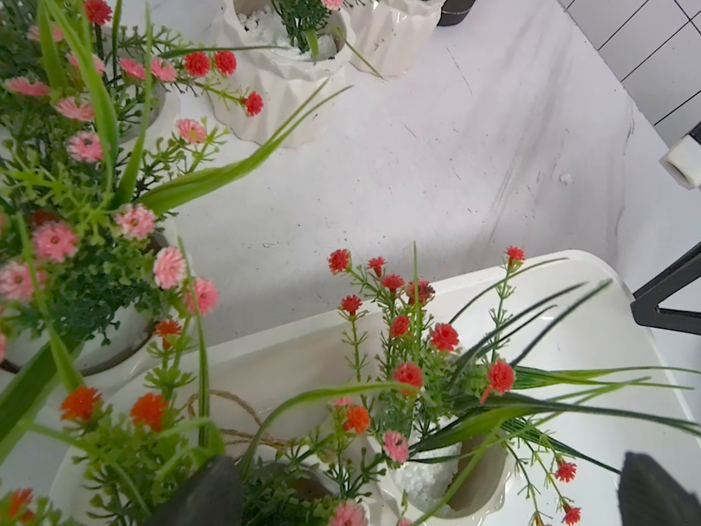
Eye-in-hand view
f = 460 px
(1) For alignment with the potted gypsophila at (x=283, y=10), what lateral step should the arm take?
[a] 81 mm to the right
[b] 81 mm to the left
Solution: b
(2) How far should I advance the hand so its fingertips are level with the potted gypsophila at (x=283, y=10)?
[a] 236 mm
[b] 492 mm
[c] 1024 mm
Solution: a
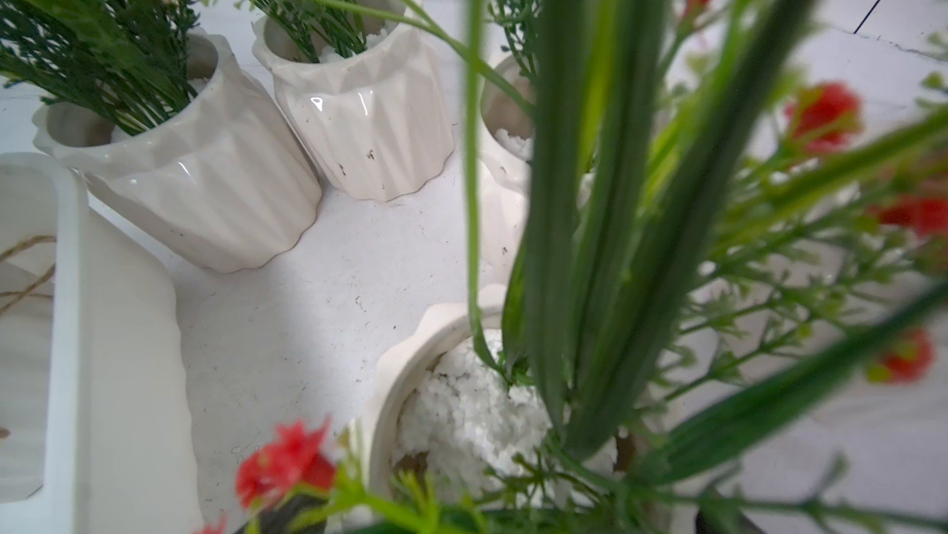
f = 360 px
(3) For alignment with the pot at (x=212, y=181), what lateral step should the arm take?
[a] 135 mm to the right
[b] 135 mm to the left
Solution: b
(4) How far should I advance the hand so its fingertips are level with the pot at (x=212, y=181)?
[a] 51 mm
[b] 224 mm
[c] 469 mm
[d] 107 mm
Solution: d
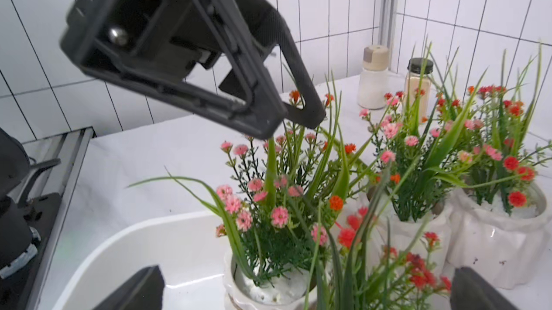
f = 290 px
(5) For alignment with the pot at (x=498, y=243), what lateral step should the arm take?
[a] 171 mm to the left
[b] 171 mm to the right
Solution: b
(6) How far should I advance the hand so its fingertips are level with the pot at (x=498, y=243)?
[a] 223 mm
[b] 124 mm
Solution: b
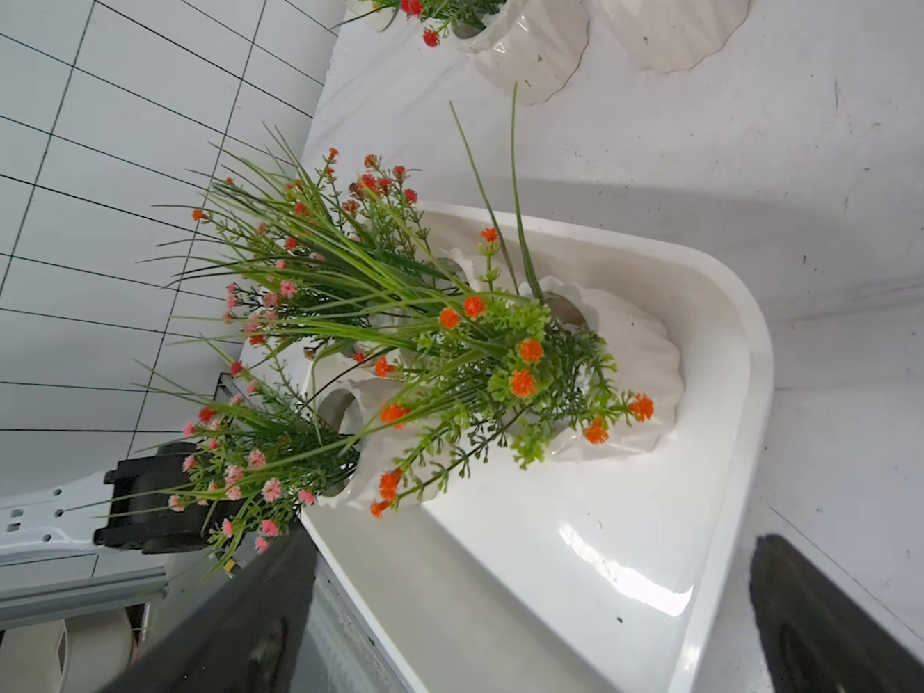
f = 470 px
(7) For alignment with the sixth potted gypsophila at (x=467, y=355), what lateral step should the arm take?
[a] 24 mm to the left
[b] 24 mm to the right
Solution: a
(8) How far should I advance the hand so its fingertips are level with the sixth potted gypsophila at (x=467, y=355)?
[a] 153 mm
[b] 76 mm
[c] 38 mm
[d] 19 mm
Solution: b
